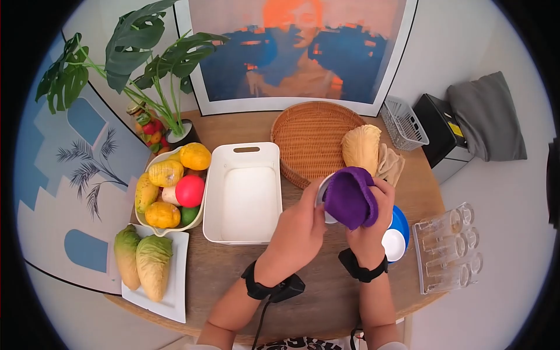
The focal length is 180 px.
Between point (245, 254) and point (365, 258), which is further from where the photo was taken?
point (245, 254)

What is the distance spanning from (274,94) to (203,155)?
1.111 ft

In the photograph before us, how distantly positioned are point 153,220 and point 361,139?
55.9 cm

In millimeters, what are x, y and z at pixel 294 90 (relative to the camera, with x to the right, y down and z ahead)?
(26, -313, 547)

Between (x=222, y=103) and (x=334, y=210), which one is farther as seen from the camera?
(x=222, y=103)

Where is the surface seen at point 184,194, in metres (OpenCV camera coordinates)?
(-0.226, 0.025, 0.351)

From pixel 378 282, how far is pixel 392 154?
0.423 m

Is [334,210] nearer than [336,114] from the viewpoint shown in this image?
Yes

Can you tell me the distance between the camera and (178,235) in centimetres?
38.2

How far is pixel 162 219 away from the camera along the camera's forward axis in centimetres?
32.4

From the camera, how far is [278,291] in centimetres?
25.5

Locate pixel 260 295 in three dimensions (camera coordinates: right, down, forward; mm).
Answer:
(-40, 173, 236)

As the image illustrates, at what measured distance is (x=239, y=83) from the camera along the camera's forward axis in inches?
19.97

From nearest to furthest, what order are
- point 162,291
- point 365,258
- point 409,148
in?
point 365,258 → point 162,291 → point 409,148

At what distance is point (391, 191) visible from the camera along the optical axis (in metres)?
0.235

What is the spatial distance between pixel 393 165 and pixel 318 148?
0.252 m

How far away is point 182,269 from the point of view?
1.133 feet

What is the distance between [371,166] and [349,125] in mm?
219

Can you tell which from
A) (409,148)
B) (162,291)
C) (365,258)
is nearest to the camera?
(365,258)

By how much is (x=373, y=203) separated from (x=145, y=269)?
0.458 metres

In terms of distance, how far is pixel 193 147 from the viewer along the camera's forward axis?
14.38 inches

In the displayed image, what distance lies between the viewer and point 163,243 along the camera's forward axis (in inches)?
13.30

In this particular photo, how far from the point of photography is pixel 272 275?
0.762 feet
